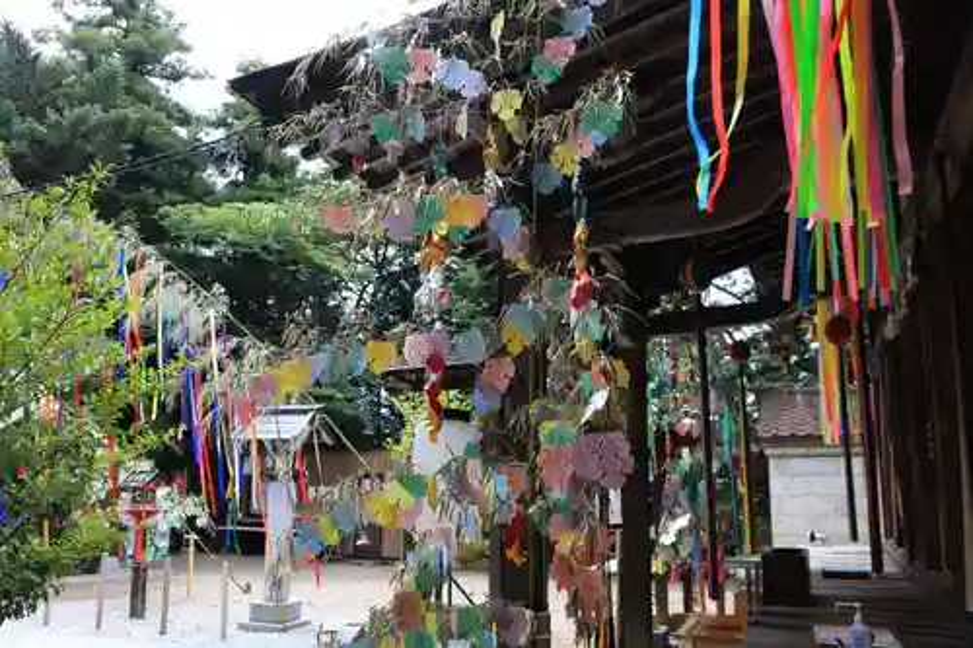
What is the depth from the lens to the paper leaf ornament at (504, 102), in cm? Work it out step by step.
Edge pixels: (489, 104), (522, 104)
Physical size parallel to the image plane ≈ 8.6 cm
Apparent size = 522 - 489 = 33 px
Focal length ≈ 820 px
Depth = focal length · physical size / apparent size = 820 · 8.6 / 33 = 213.7 cm
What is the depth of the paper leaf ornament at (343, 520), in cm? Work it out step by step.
Edge pixels: (337, 503), (354, 532)
Physical size parallel to the image plane ≈ 8.7 cm
Apparent size = √((354 - 337)² + (532 - 503)²) = 34 px
Depth = focal length · physical size / apparent size = 820 · 8.7 / 34 = 209.8 cm
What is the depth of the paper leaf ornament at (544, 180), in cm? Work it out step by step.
Edge pixels: (545, 161), (545, 195)
Physical size parallel to the image plane ≈ 9.3 cm
Apparent size = 195 - 161 = 34 px
Depth = focal length · physical size / apparent size = 820 · 9.3 / 34 = 224.3 cm
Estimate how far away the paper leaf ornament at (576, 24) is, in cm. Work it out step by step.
Edge pixels: (576, 7), (576, 39)
Physical size parallel to the image plane ≈ 8.6 cm
Apparent size = 39 - 7 = 32 px
Depth = focal length · physical size / apparent size = 820 · 8.6 / 32 = 220.4 cm
